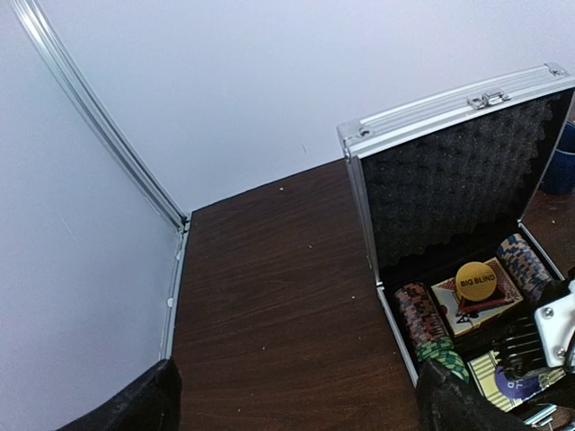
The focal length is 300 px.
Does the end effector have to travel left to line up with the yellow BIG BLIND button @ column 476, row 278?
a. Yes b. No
b

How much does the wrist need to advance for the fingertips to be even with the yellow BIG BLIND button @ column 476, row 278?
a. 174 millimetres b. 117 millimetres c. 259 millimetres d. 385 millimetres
a

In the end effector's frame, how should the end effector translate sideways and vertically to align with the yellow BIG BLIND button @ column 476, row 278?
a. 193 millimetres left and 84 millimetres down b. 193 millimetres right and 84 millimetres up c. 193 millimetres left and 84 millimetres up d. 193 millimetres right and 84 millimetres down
d

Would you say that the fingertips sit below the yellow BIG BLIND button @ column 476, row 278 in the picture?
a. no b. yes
b

